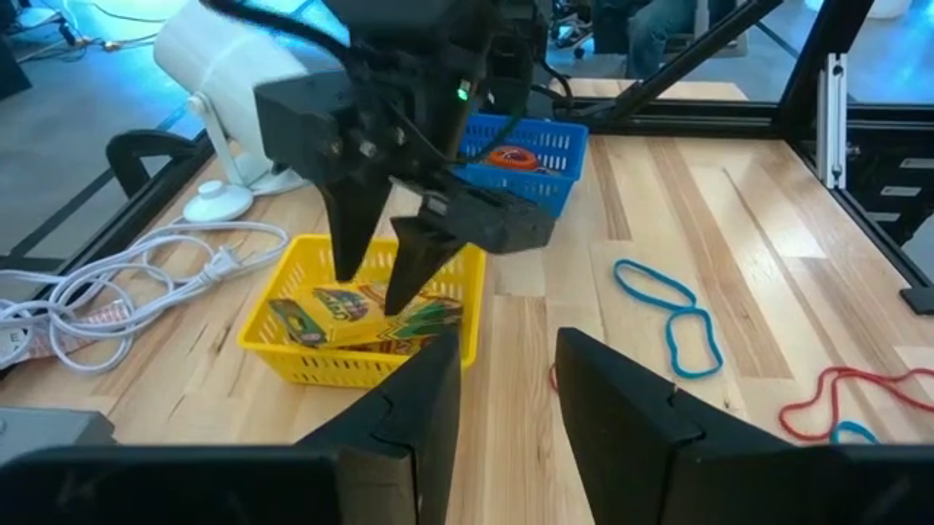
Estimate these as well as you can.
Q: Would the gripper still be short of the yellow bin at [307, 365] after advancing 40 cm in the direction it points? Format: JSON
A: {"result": false}
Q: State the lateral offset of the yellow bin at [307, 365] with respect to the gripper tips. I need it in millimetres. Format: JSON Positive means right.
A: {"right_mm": -118}
